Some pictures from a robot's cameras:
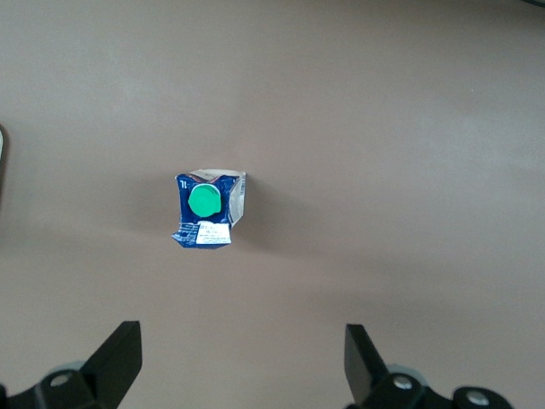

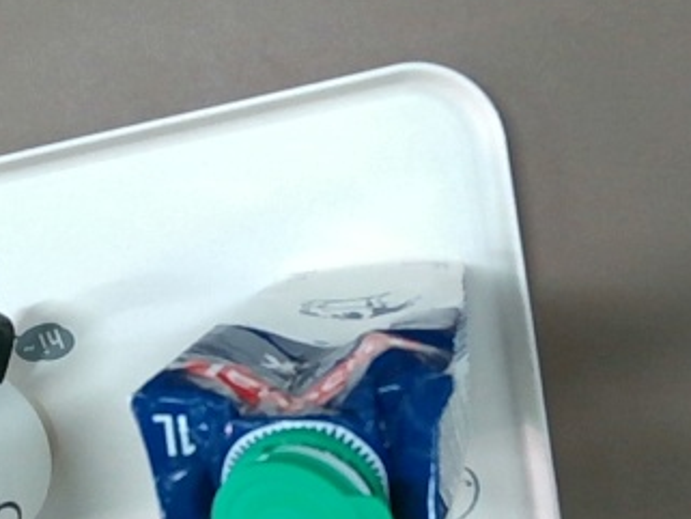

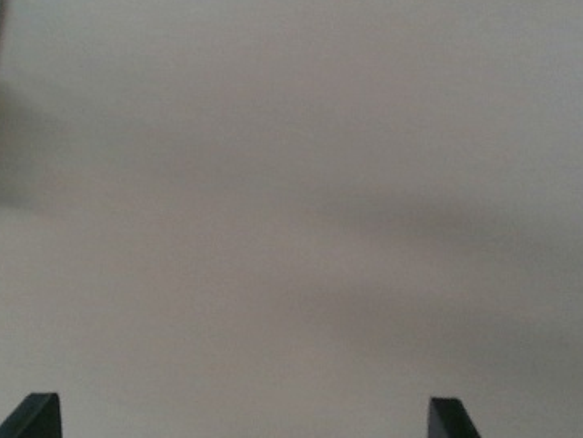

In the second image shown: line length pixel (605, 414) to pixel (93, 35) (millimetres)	256
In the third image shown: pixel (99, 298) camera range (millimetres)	553
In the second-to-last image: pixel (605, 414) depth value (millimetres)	334
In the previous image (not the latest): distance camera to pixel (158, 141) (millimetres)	340
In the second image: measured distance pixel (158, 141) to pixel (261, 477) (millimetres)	224
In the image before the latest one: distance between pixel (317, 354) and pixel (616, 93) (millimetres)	185
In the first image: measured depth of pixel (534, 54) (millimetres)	533
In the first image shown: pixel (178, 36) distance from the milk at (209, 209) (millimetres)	314
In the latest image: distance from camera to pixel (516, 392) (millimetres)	563
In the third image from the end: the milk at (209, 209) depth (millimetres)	352
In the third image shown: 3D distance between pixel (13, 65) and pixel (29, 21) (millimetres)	38
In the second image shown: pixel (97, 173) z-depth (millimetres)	344
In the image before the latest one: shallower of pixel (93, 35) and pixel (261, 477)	pixel (261, 477)
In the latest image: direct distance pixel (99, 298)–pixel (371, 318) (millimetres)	239
